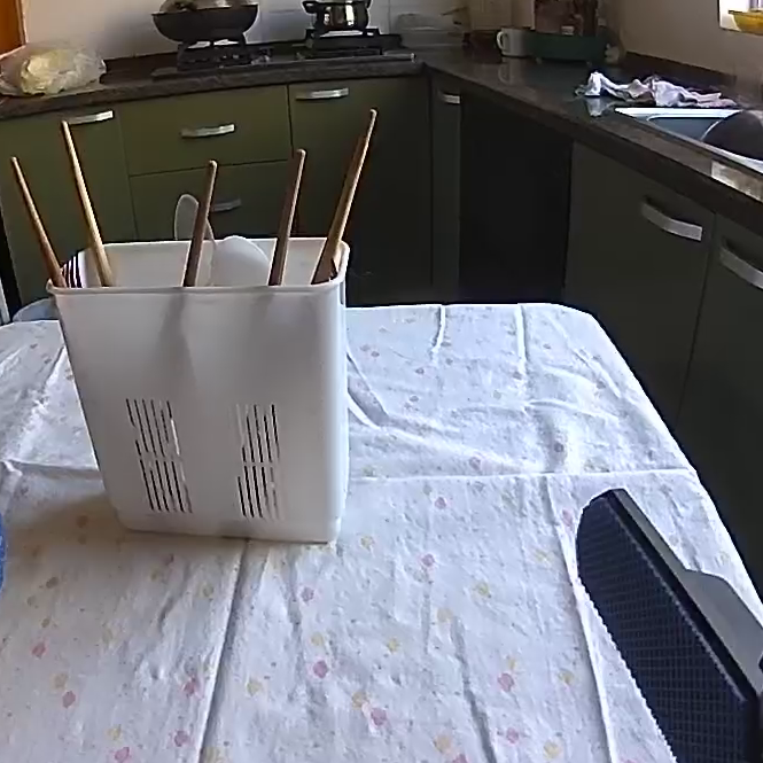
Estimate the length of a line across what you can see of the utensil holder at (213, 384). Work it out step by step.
True size ≈ 13.8 cm
Edge pixels: (78, 389), (344, 389)
Size in the image = 344 - 78 = 266 px
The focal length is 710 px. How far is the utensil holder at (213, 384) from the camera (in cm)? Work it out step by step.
Distance = focal length × true size / size in the image = 710 × 13.8 / 266 = 36.8 cm
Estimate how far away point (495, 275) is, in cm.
160.3
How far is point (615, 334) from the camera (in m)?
1.027
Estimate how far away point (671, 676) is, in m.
0.074
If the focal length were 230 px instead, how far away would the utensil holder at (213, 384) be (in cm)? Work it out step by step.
Distance = focal length × true size / size in the image = 230 × 13.8 / 266 = 11.9 cm
